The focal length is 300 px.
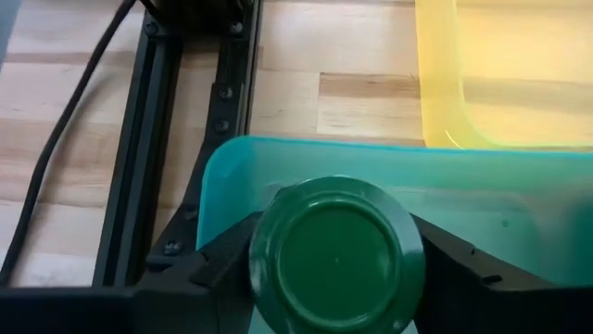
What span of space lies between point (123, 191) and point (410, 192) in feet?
0.568

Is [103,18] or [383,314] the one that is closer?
[383,314]

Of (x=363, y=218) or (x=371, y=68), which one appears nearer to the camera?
(x=363, y=218)

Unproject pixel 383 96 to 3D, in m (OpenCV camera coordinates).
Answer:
(0.055, -0.048, 0.197)

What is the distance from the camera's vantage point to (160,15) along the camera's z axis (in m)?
0.186

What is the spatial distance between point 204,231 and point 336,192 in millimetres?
66

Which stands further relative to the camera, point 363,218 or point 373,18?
point 373,18

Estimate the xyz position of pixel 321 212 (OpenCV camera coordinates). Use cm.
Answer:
(0.6, 1.1, 7.7)

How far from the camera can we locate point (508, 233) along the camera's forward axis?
17.4 cm

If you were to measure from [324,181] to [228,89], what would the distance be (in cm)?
11.8

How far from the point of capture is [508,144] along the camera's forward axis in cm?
18.1

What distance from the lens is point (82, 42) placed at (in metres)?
0.221

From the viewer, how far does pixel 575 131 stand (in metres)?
0.180

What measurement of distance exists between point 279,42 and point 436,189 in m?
0.144

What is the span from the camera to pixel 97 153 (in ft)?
0.668

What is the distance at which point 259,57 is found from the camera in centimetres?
21.0

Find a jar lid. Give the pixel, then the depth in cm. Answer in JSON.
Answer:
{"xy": [335, 257], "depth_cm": 7.5}

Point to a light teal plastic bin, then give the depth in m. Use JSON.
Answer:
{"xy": [482, 200], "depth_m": 0.177}

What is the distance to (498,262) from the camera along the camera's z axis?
2.64 inches
